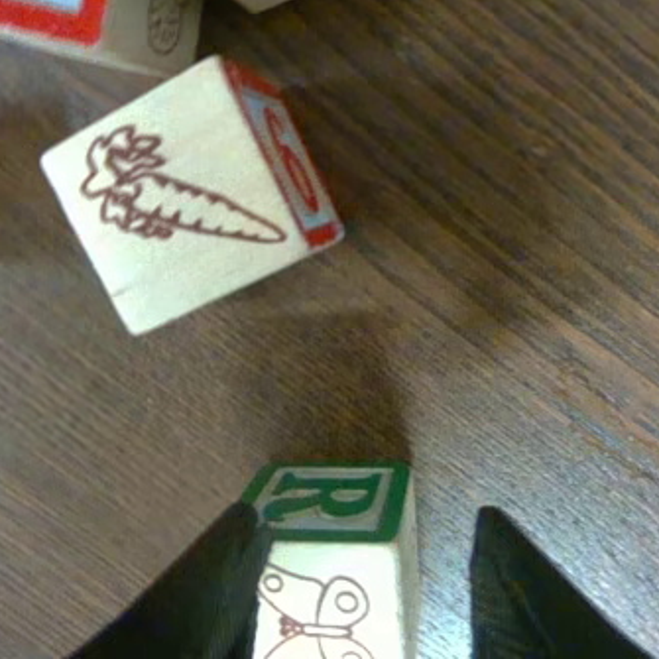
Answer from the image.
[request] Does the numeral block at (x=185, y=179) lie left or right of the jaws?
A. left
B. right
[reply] A
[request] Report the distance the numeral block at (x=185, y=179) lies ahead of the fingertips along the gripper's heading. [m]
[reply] 0.015 m.
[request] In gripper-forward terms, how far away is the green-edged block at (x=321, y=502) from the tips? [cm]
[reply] 1.3 cm.
